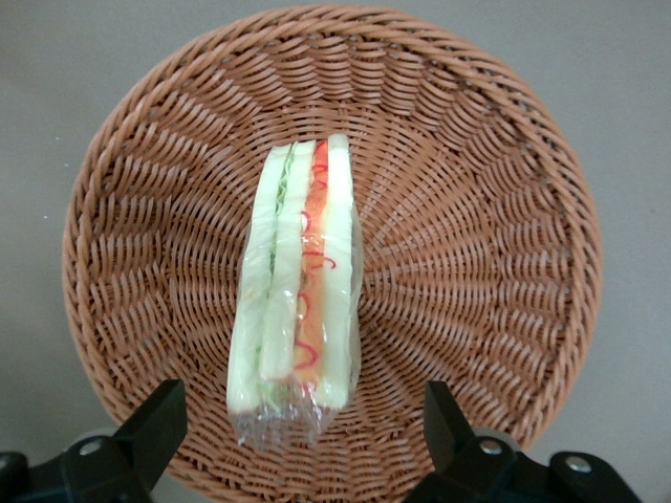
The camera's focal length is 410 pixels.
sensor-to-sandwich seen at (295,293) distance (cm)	16.7
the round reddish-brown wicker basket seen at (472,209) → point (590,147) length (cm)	9.1
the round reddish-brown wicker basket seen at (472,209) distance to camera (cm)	25.1
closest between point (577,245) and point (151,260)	point (577,245)
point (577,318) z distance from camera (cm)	21.5
